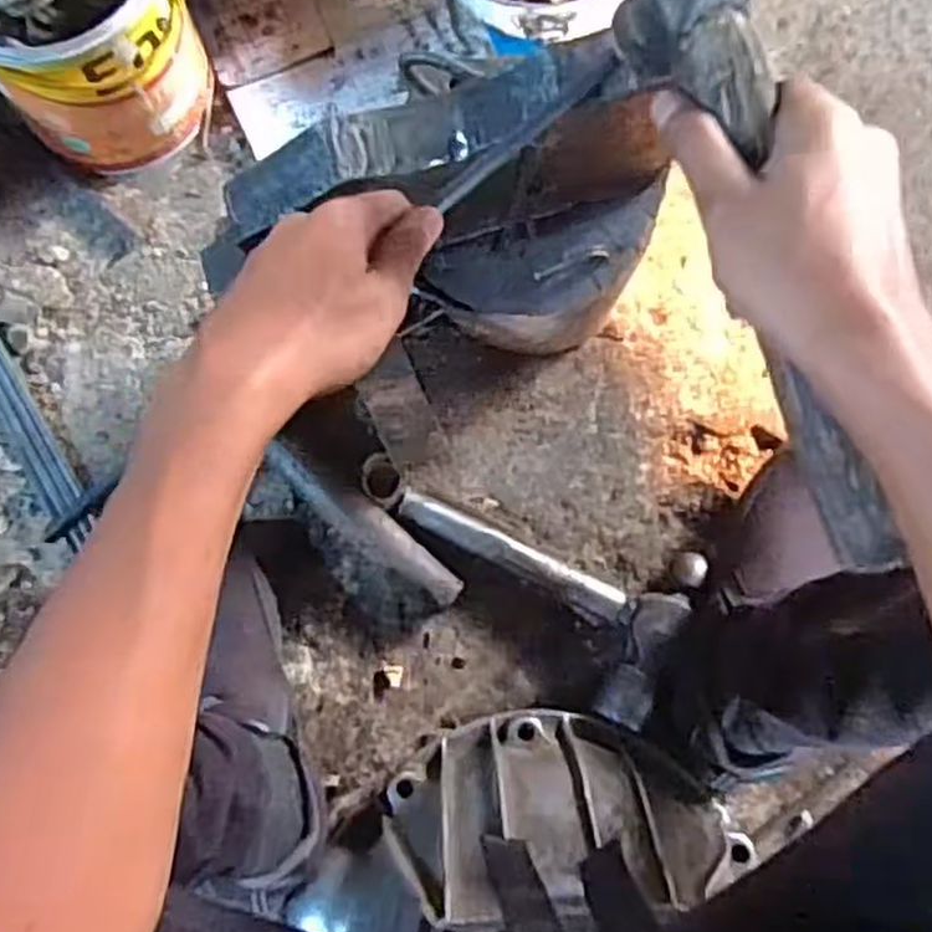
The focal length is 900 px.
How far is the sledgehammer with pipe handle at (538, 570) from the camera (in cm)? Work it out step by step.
Edge pixels: (361, 473), (685, 623)
True span ≈ 28.0 cm
Apparent span = √((685 − 361)² + (623 − 473)²) = 357 px
Depth = focal length × true span / apparent span = 900 × 28.0 / 357 = 70.6 cm
